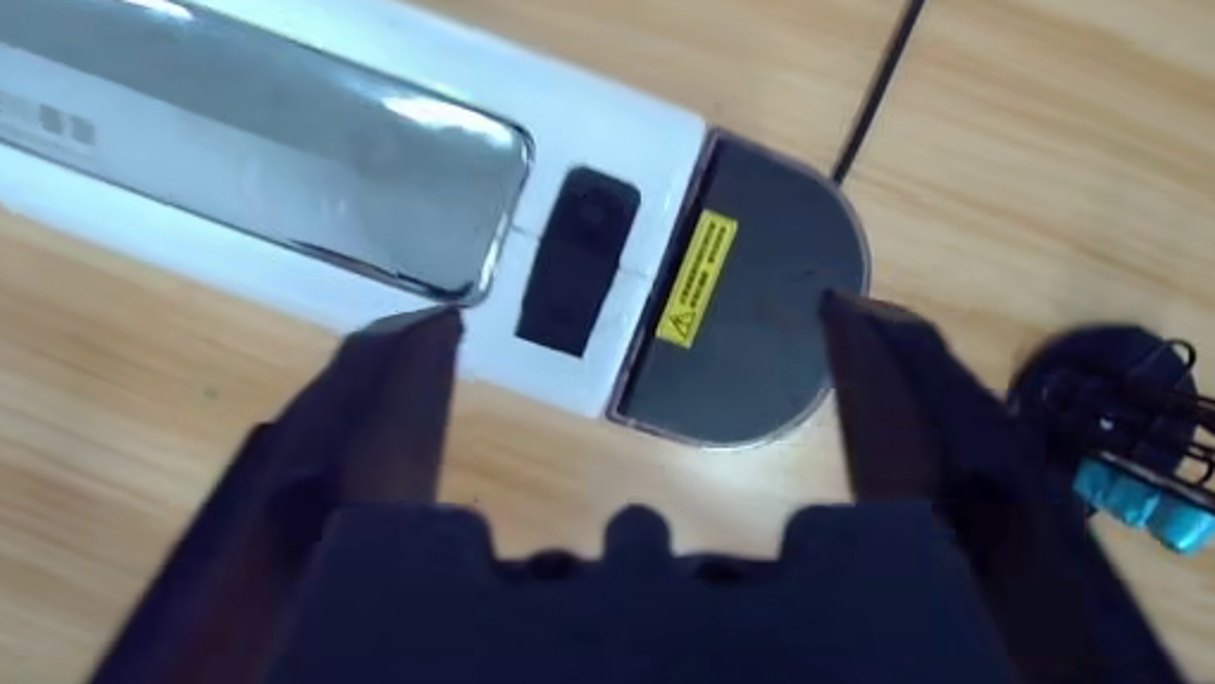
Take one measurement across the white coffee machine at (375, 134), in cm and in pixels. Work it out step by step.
Actual size ≈ 9.1 cm
Edge pixels: (309, 318), (421, 10)
Size in pixels = sqrt((421 - 309)^2 + (318 - 10)^2) = 328 px
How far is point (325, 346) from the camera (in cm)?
40.4
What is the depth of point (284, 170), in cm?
17.7
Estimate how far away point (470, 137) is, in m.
0.177
